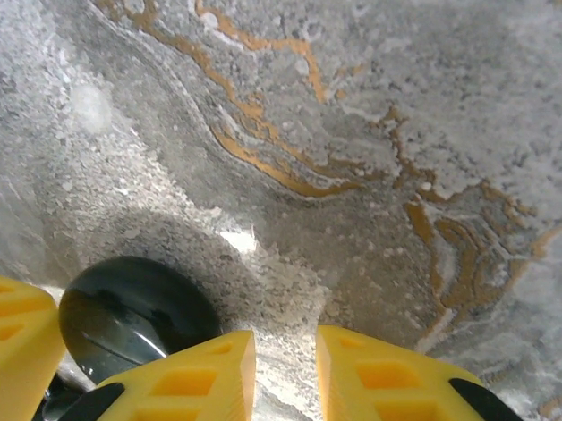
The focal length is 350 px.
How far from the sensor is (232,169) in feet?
0.262

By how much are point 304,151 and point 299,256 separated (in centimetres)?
2.6

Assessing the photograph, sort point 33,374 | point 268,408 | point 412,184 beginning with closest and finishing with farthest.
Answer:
1. point 412,184
2. point 33,374
3. point 268,408

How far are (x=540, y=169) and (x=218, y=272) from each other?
0.246 ft

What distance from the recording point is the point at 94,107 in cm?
8.5

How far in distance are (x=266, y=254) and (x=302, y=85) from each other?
0.041 m

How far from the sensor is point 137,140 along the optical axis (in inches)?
3.34

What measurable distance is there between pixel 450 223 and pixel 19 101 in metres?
0.110

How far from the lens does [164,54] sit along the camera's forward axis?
0.073 meters

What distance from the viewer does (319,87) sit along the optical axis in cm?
6.6

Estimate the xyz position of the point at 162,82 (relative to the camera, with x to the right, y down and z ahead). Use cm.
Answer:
(-2.6, -2.8, 7.6)

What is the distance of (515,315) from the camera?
7.4 centimetres

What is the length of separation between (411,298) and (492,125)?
41 mm

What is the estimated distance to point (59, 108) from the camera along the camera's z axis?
8.8cm

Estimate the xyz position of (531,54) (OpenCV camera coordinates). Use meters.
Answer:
(0.039, -0.024, 0.054)

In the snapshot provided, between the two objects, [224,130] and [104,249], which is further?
[104,249]

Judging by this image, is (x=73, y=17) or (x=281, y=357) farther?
(x=281, y=357)

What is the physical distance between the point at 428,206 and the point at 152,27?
67 mm

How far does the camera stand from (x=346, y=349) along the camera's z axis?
75 millimetres

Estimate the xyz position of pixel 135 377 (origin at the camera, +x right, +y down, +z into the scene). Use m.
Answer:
(-0.028, 0.032, 0.066)

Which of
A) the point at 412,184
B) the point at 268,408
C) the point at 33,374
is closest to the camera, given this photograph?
the point at 412,184

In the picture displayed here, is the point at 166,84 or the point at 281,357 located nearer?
the point at 166,84

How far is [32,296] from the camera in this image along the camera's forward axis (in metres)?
0.103
